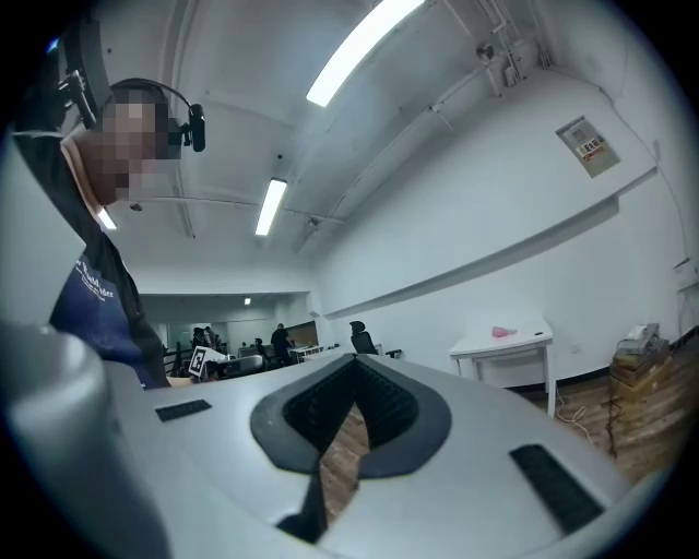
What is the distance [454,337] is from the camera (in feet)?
5.467

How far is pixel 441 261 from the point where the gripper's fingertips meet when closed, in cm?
185.5

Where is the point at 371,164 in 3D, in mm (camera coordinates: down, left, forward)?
(-1441, -228, 1881)

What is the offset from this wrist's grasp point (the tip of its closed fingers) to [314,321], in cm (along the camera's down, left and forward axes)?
(127.5, 116.0, 451.5)

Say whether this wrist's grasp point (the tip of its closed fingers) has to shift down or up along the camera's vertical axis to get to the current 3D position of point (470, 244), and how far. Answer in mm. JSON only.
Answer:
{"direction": "up", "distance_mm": 373}

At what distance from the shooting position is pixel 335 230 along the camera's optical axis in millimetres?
3355

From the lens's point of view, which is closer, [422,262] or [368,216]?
[422,262]

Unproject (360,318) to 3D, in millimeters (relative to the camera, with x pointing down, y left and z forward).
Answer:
(777, -125, 2961)

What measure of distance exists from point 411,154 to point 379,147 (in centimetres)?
44.6

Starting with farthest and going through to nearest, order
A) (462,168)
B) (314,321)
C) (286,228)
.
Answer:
(314,321) → (286,228) → (462,168)

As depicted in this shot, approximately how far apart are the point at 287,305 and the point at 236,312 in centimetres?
169.1

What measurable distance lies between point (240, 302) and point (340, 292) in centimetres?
368.8

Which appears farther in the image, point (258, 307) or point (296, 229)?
point (258, 307)

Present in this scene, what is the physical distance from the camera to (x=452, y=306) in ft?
5.618

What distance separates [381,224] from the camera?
93.59 inches

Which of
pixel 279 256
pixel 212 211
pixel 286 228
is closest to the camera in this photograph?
pixel 212 211

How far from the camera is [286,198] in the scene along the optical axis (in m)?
2.393

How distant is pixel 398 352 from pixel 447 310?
943mm

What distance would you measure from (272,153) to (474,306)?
10.190 ft

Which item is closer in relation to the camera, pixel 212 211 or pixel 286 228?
pixel 212 211

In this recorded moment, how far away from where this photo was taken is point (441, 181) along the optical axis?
1.633m

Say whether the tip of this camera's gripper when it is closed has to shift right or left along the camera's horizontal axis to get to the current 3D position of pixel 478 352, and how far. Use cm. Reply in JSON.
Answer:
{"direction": "right", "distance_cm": 94.2}

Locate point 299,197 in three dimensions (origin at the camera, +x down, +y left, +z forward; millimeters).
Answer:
(-1342, 923, 2568)

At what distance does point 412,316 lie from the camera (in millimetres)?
2138

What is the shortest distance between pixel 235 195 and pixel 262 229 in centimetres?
80.1

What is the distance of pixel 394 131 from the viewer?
5.579 ft

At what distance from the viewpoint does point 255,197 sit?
2381 millimetres
